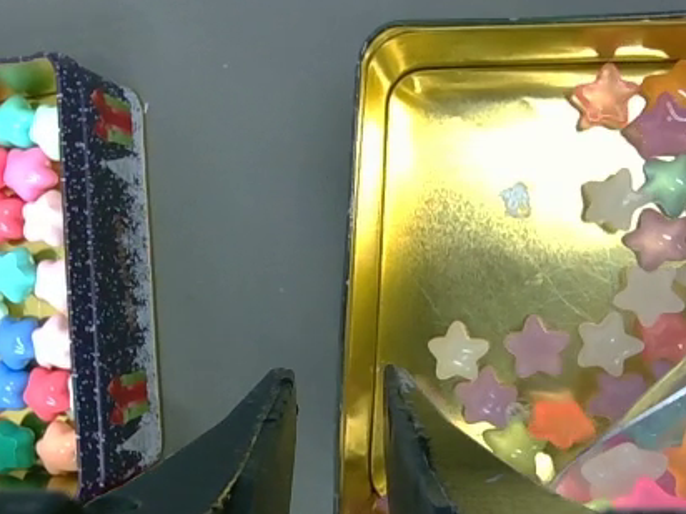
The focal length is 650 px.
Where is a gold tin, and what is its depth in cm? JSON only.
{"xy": [465, 113], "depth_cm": 23.8}
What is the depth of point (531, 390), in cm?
23.4
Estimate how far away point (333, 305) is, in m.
0.262
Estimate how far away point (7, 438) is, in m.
0.283
